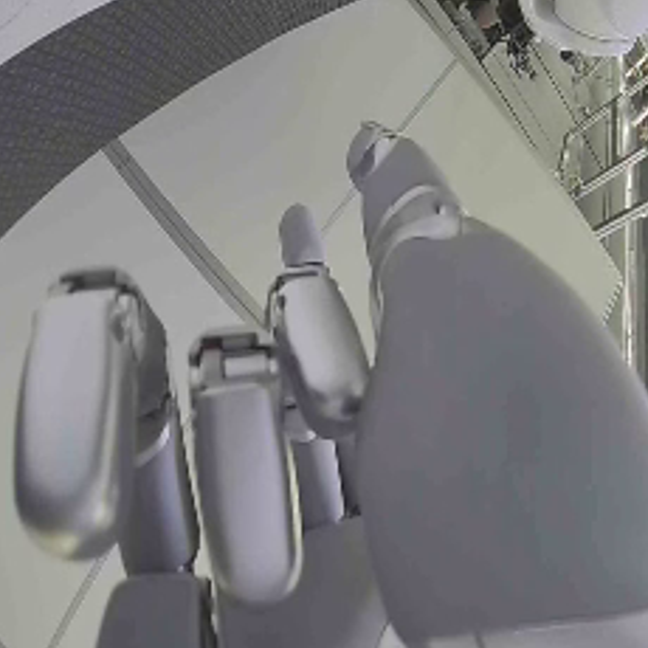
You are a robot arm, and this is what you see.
the spot at [195, 145] vs the spot at [85, 201] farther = The spot at [195, 145].
far object the spot at [474, 105] vs the spot at [187, 153] = The spot at [474, 105].
range to the spot at [449, 94] = 1.15 meters.
